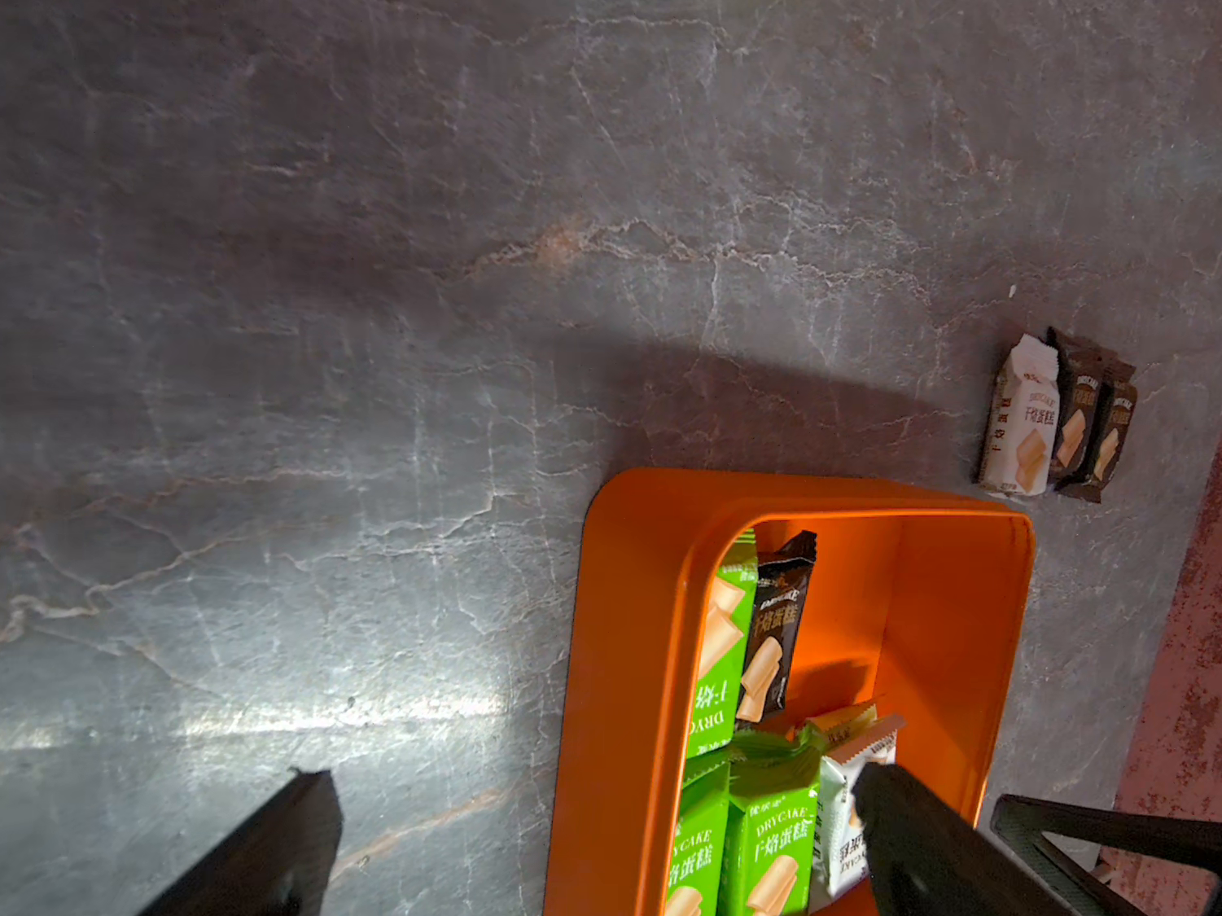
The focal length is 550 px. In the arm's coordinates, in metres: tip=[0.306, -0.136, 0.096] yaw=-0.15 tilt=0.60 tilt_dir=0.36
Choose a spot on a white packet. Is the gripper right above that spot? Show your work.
White packet: pixel (841, 869)
Going straight down, the gripper lands at: (454, 612)
Gap right in the image ≈ 0.159 m
Gap up in the image ≈ -0.138 m
Image right, in the arm's axes = (cos(yaw), sin(yaw)) = (cos(-0.15), sin(-0.15)) = (0.989, -0.149)
Image up, in the arm's axes = (-sin(yaw), cos(yaw)) = (0.149, 0.989)
Move = gap right × image right + gap up × image up = 0.159 × (0.989, -0.149) + (-0.138) × (0.149, 0.989) = (0.137, -0.160) m
New position = tip + move = (0.306, -0.136) + (0.137, -0.160) = (0.443, -0.296) m
Distance to move = √(0.137² + (-0.160)²) = 0.211 m
Lined up (within 0.02 m)? 0.211 ≥ 0.02, so no
